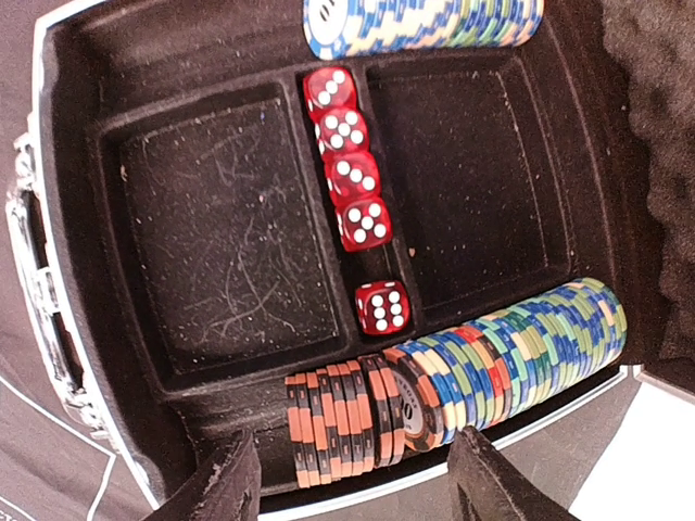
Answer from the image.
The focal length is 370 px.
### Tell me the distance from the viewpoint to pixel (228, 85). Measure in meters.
Approximately 0.111 m.

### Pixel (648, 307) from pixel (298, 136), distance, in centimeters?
About 15.5 cm apart.

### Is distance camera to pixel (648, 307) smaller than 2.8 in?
No

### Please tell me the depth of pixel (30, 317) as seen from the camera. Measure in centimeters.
The depth is 11.0 cm.

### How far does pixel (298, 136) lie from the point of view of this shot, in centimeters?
That's 11.8 cm.

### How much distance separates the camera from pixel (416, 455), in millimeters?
It's roughly 121 mm from the lens.

